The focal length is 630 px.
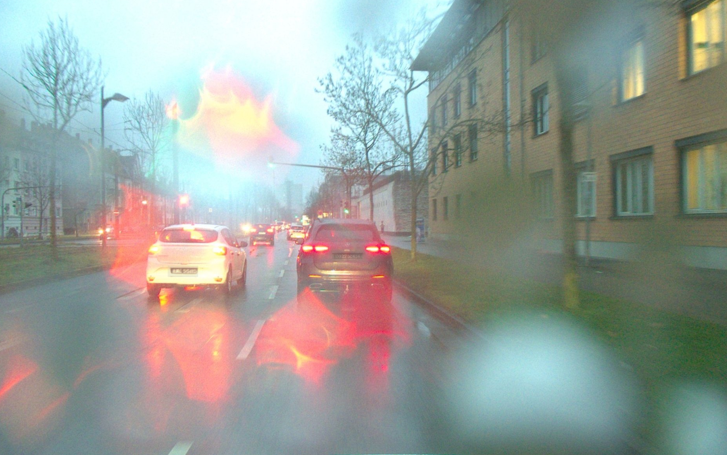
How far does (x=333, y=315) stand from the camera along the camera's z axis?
11254 millimetres

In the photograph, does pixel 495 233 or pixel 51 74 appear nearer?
pixel 51 74

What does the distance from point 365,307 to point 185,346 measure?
3.83m

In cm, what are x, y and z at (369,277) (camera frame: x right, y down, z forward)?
(11, 86, 1134)

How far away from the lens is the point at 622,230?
20.4m

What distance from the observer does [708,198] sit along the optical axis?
16925 mm

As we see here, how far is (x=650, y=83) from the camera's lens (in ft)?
61.4

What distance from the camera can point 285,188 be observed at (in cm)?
1117

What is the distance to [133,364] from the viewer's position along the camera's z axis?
12.5 meters

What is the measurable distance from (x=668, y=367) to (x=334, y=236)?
6.48m

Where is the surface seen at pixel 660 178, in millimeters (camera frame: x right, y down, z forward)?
(8633, -1354, 18220)

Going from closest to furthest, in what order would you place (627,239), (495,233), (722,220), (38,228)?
(722,220) → (627,239) → (495,233) → (38,228)

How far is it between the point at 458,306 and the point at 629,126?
39.3 feet

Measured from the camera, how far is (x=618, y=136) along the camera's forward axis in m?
20.6

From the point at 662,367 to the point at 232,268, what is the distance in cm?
884

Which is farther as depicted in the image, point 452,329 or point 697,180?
point 697,180

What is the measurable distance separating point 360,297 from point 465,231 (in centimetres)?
2962

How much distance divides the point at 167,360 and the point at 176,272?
1.67 metres

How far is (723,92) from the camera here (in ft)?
50.7

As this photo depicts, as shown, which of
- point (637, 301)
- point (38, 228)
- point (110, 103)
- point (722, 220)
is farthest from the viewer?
point (38, 228)

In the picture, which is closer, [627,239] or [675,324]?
[675,324]

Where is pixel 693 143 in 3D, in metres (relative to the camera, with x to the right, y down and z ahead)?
(8.82, -2.13, 16.72)

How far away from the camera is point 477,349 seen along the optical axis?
26.1 feet
